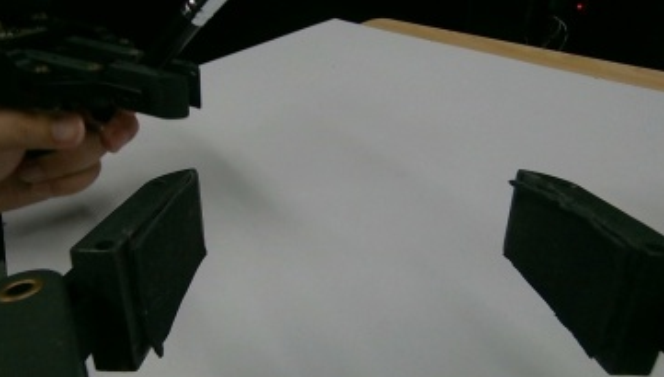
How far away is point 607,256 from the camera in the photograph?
0.072m

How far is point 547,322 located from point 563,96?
0.251m

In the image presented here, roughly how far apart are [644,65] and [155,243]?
1.848 m

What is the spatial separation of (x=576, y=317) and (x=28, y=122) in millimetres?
244

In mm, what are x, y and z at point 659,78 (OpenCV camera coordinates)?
(330, -112, 407)

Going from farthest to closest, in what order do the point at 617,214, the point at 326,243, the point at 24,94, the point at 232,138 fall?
the point at 232,138, the point at 326,243, the point at 24,94, the point at 617,214

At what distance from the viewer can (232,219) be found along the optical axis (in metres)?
0.275

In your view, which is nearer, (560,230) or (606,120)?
(560,230)

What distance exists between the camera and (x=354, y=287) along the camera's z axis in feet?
0.723

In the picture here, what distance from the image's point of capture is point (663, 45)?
1.373 m

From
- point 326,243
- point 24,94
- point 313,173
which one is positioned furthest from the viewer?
point 313,173

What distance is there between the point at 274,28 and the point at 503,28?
82.8 cm

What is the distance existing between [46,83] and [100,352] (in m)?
0.171

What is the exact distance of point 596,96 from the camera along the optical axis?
0.357 metres

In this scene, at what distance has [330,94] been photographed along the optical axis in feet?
1.380

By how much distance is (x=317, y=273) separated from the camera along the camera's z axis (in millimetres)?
231

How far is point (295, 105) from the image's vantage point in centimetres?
40.8

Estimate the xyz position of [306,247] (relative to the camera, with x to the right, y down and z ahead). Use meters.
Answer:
(-0.016, 0.036, 0.248)

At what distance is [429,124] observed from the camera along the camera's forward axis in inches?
13.82

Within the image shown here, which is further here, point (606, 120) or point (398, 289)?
point (606, 120)

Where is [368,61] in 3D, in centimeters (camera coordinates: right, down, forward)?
(4.4, -15.3, 47.8)

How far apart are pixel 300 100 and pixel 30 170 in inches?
9.86
